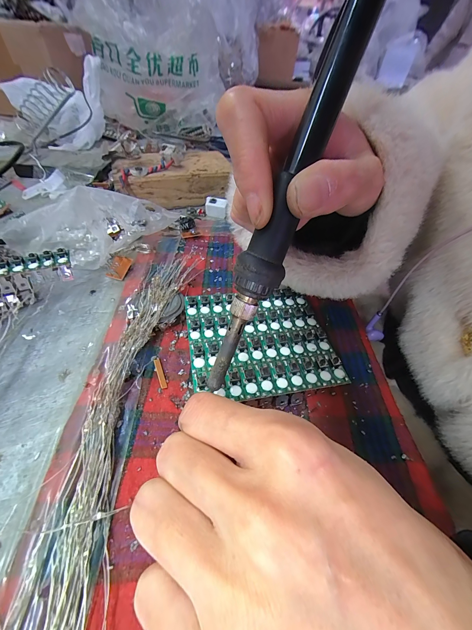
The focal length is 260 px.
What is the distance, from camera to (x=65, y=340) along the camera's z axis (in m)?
0.190

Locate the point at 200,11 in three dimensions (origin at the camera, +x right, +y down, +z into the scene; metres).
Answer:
(-0.057, -0.482, 0.418)

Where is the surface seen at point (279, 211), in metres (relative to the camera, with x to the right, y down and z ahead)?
(0.018, -0.044, 0.112)

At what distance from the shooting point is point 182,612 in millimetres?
67

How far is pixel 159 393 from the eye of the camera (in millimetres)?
164

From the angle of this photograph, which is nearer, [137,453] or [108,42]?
[137,453]

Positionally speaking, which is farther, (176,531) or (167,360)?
(167,360)

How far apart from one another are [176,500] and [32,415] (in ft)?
0.408

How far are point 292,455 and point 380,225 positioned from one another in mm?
125

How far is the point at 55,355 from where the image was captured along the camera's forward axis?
18.1 cm

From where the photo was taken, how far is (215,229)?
300 mm

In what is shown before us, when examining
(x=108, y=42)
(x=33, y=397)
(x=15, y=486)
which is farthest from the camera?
(x=108, y=42)

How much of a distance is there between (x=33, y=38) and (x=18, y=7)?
0.036 metres

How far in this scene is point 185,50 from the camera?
42.0 cm

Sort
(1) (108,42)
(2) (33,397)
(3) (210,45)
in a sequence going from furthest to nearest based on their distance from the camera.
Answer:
1. (3) (210,45)
2. (1) (108,42)
3. (2) (33,397)

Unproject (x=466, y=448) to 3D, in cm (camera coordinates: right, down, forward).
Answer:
(13.9, 8.1, 16.0)

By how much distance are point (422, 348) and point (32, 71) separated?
2.711 ft

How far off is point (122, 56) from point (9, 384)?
500mm

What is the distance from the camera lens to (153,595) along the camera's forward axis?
0.238 feet

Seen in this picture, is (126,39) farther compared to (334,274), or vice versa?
(126,39)

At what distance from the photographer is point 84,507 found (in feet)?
0.392

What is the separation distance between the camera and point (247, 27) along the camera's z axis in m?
1.018

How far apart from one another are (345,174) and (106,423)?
0.164m
